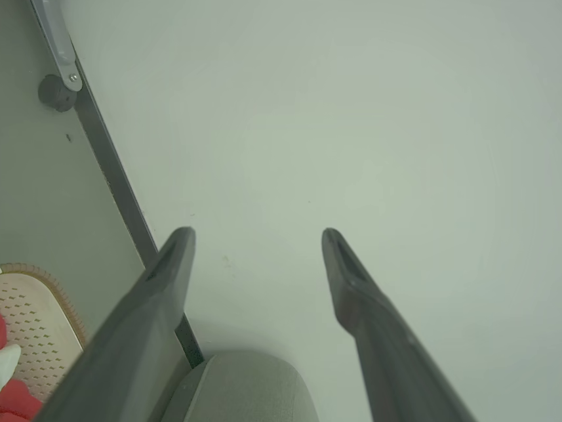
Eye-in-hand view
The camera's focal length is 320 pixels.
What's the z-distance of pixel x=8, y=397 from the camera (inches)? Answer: 13.5 in.
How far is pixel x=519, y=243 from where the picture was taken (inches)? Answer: 24.4 in.
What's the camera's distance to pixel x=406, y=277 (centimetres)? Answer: 66.3 cm.
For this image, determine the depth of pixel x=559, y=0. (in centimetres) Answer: 48.5 cm.
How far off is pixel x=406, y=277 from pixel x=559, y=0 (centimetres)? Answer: 50.8 cm.
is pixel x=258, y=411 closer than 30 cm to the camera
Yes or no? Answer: No.
